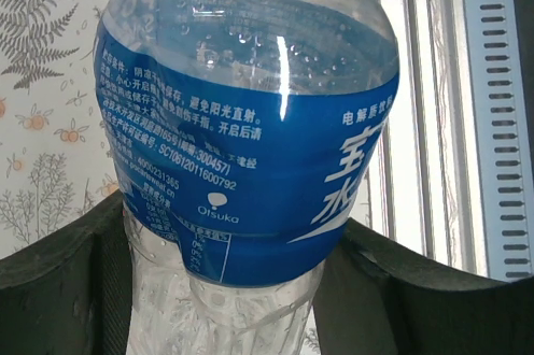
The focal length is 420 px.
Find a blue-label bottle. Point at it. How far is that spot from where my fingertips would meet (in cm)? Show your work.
Where the fingertips would meet: at (221, 196), depth ≈ 14.9 cm
Blue-label bottle: at (243, 154), depth ≈ 6.8 cm
Forward = object depth − fingertip depth = 6.8 − 14.9 = -8.1 cm
Right of the fingertips ≈ 0.3 cm
Down from the fingertips ≈ -1.7 cm
Total distance = √(forward² + right² + down²) = √((-8.1)² + 0.3² + (-1.7)²) = 8.3 cm
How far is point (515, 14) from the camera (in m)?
0.353
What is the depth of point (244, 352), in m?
0.112
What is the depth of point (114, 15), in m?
0.081
